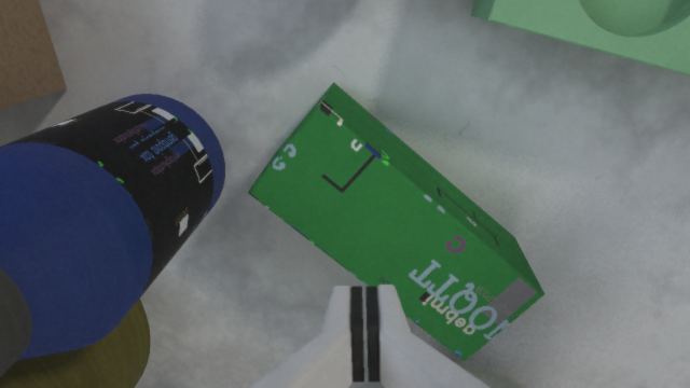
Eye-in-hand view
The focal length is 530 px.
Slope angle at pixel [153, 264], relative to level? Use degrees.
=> ~89°
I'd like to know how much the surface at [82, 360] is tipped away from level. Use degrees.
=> ~90°
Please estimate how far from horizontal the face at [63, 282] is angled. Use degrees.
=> ~59°
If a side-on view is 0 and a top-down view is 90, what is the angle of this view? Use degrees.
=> ~69°
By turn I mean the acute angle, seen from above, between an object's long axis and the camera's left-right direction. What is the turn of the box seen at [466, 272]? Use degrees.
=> ~40°
